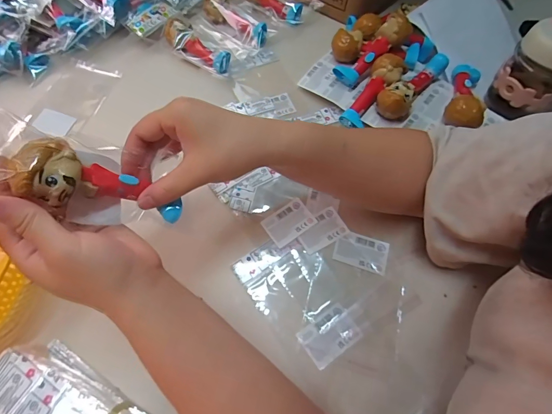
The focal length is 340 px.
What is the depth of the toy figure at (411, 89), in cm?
47.7
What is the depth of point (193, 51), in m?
0.53
